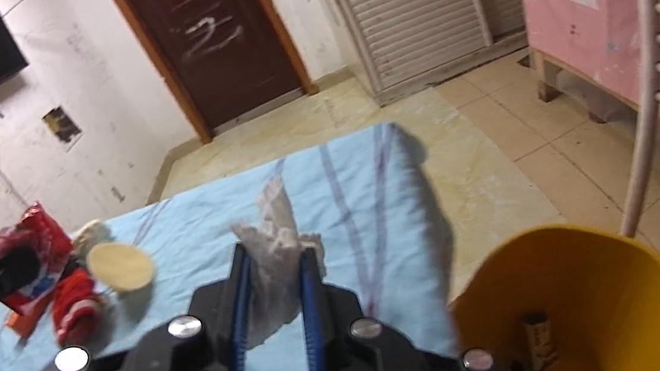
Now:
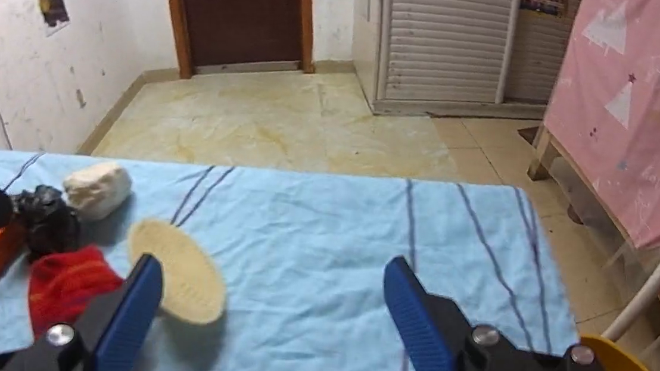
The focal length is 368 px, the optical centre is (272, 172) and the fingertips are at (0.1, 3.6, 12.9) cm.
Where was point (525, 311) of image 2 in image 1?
[359, 221]
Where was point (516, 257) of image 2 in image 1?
[360, 180]
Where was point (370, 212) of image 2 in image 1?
[247, 191]
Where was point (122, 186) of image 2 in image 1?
[101, 233]
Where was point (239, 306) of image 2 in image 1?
[162, 278]
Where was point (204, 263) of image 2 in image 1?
[145, 261]
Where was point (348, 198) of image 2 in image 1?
[234, 187]
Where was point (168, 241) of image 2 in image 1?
[112, 254]
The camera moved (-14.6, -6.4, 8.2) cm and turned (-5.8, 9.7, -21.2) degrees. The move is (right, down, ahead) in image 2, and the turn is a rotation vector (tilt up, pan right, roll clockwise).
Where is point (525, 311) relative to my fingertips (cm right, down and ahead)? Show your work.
In image 1: (359, 221)
Lens distortion: too large to triangulate
Depth by eye ≈ 17.1 cm
Right of the camera ≈ 15.2 cm
Down from the camera ≈ 8.4 cm
From the fingertips = (right, down, depth) - fingertips = (15.2, 8.4, 17.1) - (0.1, 3.6, 12.9) = (15.1, 4.8, 4.2) cm
Between the fingers? no
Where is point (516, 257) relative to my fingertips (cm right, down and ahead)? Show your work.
In image 1: (360, 180)
Lens distortion: too large to triangulate
Depth by eye ≈ 20.4 cm
Right of the camera ≈ 16.6 cm
Down from the camera ≈ 5.7 cm
From the fingertips = (right, down, depth) - fingertips = (16.6, 5.7, 20.4) - (0.1, 3.6, 12.9) = (16.5, 2.1, 7.5) cm
Between the fingers? no
